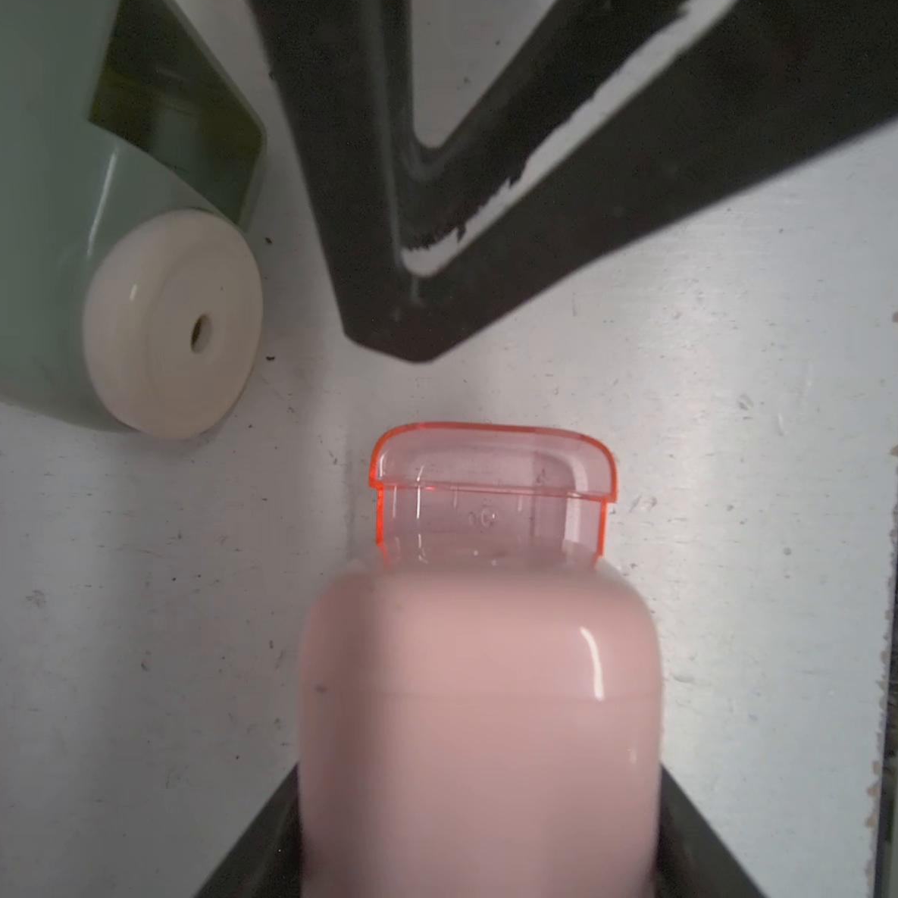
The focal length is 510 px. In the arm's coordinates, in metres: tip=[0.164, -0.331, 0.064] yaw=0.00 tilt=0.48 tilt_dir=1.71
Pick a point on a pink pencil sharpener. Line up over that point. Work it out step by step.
Pink pencil sharpener: pixel (480, 698)
Spot straight below the gripper: (454, 765)
Gap right in the picture ≈ 0.006 m
Gap up in the picture ≈ 0.023 m
Picture right, in the arm's axes = (cos(yaw), sin(yaw)) = (cos(0.00), sin(0.00)) = (1.000, 0.000)
Picture up, in the arm's axes = (-sin(yaw), cos(yaw)) = (0.000, 1.000)
Move = gap right × picture right + gap up × picture up = 0.006 × (1.000, 0.000) + 0.023 × (0.000, 1.000) = (0.006, 0.023) m
New position = tip + move = (0.164, -0.331) + (0.006, 0.023) = (0.170, -0.308) m
Length of the move = √(0.006² + 0.023²) = 0.024 m
Lined up already (within 0.02 m)? 0.024 ≥ 0.02, so no
